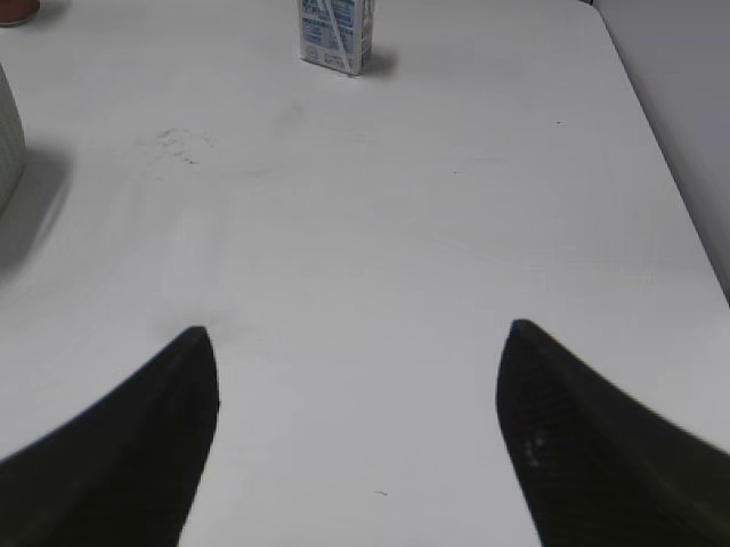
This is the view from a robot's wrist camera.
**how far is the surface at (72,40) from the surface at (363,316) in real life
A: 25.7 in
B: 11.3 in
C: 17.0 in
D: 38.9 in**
C

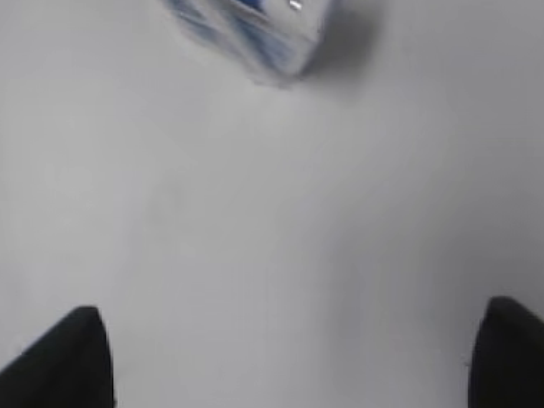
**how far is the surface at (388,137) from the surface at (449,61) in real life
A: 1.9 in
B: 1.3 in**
A

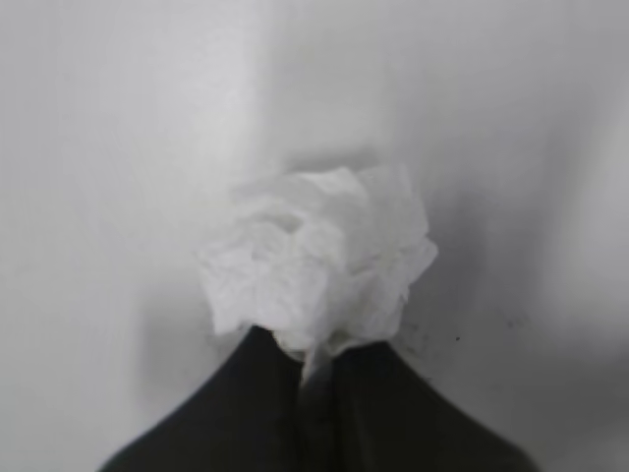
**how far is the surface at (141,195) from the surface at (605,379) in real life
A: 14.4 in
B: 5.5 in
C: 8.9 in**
B

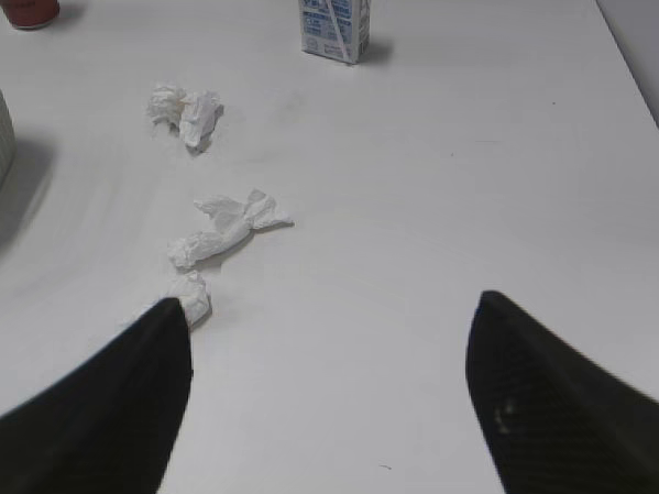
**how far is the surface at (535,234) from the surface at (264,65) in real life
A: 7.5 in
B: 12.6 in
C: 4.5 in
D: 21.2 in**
B

